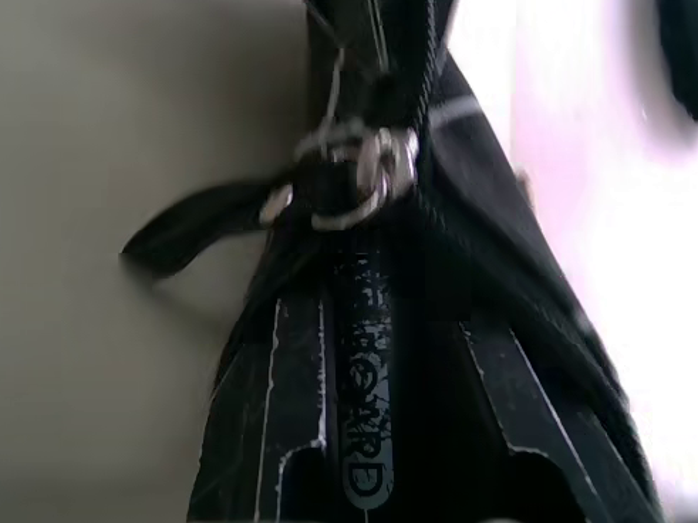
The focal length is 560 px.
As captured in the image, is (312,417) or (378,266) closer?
(312,417)

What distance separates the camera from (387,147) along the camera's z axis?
80 mm

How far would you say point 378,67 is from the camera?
0.080 meters

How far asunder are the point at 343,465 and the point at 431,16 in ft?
0.200

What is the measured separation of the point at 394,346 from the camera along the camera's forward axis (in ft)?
0.243

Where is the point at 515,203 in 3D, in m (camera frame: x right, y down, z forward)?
(0.025, -0.009, 0.087)

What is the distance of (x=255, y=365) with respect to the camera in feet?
0.213

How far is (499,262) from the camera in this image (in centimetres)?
7.6

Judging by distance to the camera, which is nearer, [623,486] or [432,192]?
[623,486]

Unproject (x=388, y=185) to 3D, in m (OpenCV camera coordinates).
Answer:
(0.006, -0.011, 0.080)

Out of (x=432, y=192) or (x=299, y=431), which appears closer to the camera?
(x=299, y=431)

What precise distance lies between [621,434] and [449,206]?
0.115 ft

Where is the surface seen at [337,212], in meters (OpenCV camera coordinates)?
(-0.002, -0.007, 0.080)

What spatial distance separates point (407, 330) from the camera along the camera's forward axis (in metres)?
0.075

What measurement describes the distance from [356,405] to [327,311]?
1.2 centimetres

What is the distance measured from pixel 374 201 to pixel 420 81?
0.019 metres

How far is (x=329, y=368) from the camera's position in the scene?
0.208 ft

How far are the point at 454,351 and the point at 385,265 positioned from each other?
0.016 m

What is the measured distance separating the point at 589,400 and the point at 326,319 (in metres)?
0.032

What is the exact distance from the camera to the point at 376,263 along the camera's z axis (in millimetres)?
78

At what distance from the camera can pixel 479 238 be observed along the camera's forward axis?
7.8 centimetres
